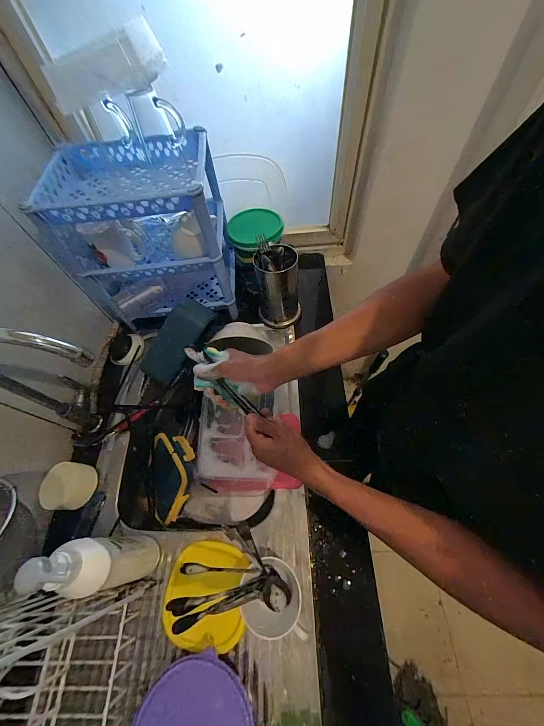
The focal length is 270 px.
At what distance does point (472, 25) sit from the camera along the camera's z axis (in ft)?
1.535

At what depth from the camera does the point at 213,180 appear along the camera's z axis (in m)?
0.592

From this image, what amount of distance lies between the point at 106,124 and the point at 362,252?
0.651 m

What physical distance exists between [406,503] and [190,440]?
40.9 centimetres

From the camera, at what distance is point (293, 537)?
1.585 ft

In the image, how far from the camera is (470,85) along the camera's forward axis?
0.547 m

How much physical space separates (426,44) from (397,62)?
52mm

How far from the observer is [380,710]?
0.381 meters

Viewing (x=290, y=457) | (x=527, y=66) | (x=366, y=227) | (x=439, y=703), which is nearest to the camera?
(x=290, y=457)

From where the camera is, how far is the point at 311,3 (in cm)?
44.8

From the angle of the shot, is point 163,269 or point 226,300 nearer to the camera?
point 163,269

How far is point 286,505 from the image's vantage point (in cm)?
50.7

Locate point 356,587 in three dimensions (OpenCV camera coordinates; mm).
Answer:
(138, 368, 444)

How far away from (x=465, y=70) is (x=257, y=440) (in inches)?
31.50

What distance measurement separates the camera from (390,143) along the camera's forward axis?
61.1 centimetres

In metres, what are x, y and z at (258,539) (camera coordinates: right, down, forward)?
(-0.025, 0.311, 0.477)

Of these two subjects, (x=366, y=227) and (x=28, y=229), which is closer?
(x=28, y=229)

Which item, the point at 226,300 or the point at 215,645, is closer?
the point at 215,645

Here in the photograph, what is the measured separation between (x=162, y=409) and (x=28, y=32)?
706 mm

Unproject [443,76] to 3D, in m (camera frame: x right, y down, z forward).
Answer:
(0.333, -0.556, 0.526)

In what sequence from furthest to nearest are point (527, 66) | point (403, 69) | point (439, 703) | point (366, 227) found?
point (439, 703) → point (366, 227) → point (403, 69) → point (527, 66)

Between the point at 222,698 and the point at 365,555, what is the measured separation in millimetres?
273

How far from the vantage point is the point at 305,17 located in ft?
1.548
